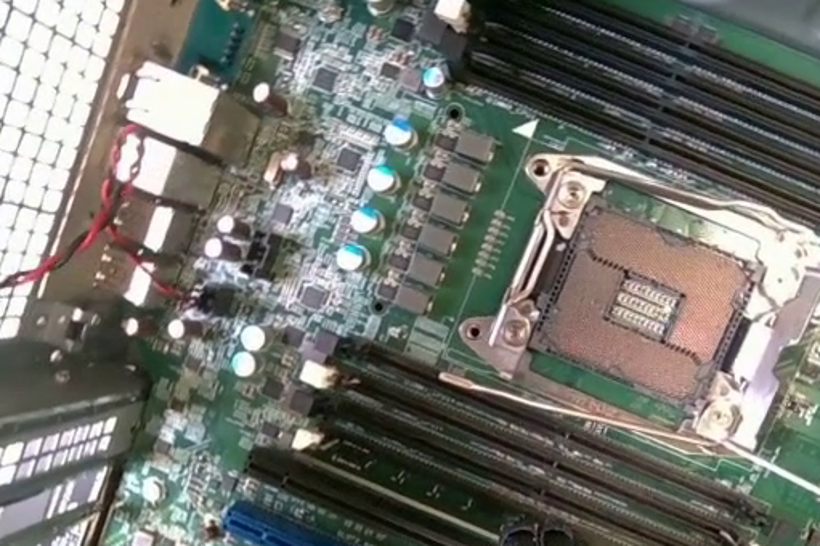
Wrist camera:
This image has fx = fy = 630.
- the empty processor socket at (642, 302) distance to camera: 20.1 centimetres.
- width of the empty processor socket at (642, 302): 5.8 centimetres.
